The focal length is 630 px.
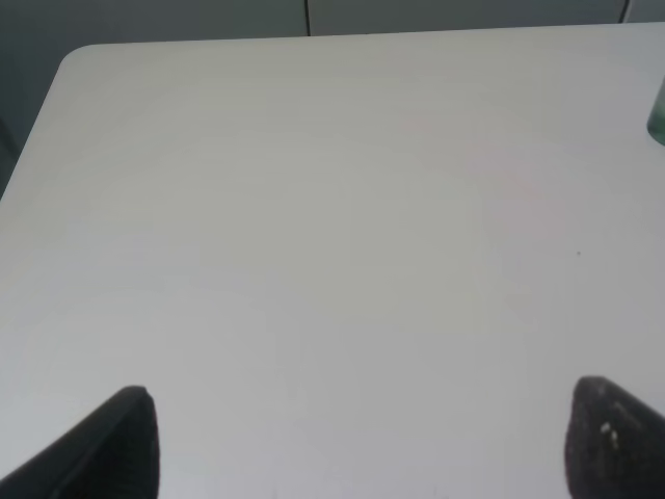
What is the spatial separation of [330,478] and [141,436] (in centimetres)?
26.5

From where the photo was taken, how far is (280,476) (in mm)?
362

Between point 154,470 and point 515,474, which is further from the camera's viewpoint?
point 515,474

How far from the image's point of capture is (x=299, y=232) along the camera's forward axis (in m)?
0.48

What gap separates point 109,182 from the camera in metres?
0.52

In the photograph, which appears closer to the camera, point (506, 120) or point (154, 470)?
point (154, 470)

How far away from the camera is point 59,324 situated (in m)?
0.43

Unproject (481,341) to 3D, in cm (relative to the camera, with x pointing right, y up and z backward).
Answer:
(9.4, -5.8, -41.4)

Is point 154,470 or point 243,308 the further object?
point 243,308

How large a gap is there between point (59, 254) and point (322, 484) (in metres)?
0.26

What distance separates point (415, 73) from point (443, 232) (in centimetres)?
21.0

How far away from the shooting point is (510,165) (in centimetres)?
53.0

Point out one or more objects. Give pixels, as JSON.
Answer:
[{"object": "bottle", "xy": [658, 109]}]

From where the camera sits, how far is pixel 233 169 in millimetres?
530

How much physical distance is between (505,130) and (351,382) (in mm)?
285

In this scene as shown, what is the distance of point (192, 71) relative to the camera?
2.041ft

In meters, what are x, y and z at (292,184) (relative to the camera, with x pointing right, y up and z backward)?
(-0.038, 0.057, -0.518)

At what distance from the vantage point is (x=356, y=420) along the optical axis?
0.38 meters
